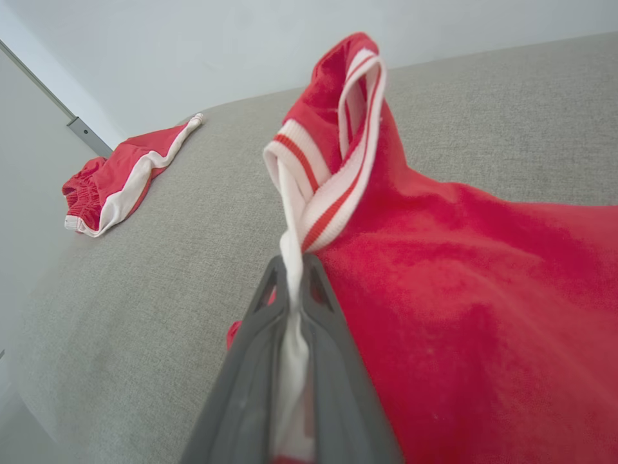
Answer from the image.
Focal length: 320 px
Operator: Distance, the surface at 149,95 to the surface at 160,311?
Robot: 78.2 centimetres
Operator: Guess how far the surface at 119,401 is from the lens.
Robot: 22.1 centimetres
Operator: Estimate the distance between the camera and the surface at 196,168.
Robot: 37.6 centimetres
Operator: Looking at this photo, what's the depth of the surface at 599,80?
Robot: 20.9 centimetres
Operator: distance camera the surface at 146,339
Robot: 24.1 centimetres
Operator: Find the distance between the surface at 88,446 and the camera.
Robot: 21.6 centimetres
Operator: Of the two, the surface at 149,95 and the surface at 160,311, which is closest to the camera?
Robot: The surface at 160,311
